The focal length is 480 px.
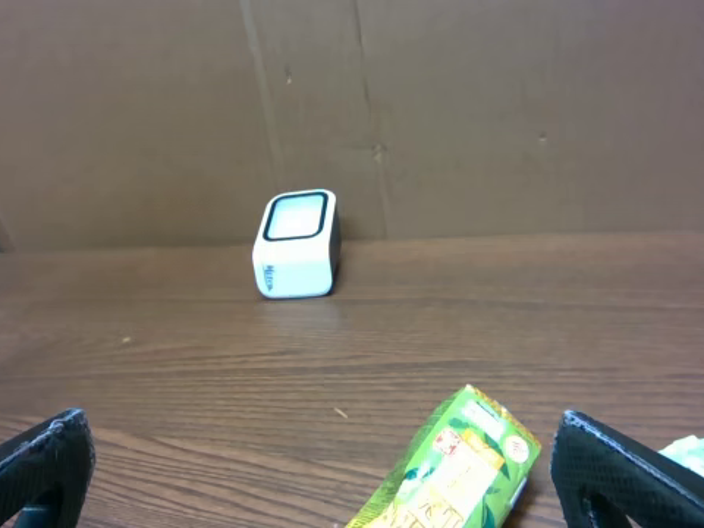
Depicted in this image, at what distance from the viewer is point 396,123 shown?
0.590 metres

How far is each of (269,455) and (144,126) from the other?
1.834 feet

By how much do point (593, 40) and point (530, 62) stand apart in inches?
2.39

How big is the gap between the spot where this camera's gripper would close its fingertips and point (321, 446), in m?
0.260

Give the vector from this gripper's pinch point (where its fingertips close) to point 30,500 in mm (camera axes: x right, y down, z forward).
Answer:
(-45, 4, -22)

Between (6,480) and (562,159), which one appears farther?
(562,159)

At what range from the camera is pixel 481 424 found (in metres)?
0.276

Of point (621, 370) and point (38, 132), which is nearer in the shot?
point (621, 370)

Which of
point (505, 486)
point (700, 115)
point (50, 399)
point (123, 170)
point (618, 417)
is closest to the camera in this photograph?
point (505, 486)

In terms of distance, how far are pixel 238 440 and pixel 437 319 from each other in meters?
0.215

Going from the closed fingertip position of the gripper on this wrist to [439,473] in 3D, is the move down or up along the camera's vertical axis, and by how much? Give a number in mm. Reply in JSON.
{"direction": "down", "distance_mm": 75}

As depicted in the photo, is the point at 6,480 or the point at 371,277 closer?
the point at 6,480

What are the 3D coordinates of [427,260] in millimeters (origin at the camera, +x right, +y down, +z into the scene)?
(89, -4, 574)

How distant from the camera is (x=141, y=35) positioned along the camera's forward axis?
63.2 cm

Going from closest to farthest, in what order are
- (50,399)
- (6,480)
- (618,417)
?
1. (6,480)
2. (618,417)
3. (50,399)

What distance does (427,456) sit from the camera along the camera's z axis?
0.260 meters

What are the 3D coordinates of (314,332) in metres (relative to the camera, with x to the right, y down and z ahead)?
(-0.038, 0.067, 0.470)

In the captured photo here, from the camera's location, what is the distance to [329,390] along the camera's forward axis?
0.389 metres

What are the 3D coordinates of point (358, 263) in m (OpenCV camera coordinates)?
(0.007, -0.001, 0.599)

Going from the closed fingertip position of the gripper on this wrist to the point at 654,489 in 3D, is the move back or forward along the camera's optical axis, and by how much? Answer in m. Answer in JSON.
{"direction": "back", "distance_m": 0.025}

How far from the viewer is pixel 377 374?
15.69 inches

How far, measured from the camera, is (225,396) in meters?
0.399

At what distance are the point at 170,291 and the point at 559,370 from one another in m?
0.459

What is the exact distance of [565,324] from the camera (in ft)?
1.391

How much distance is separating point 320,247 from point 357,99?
20.5 centimetres

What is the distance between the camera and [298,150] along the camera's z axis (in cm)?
64.2

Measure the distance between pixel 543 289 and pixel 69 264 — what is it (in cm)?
71.4
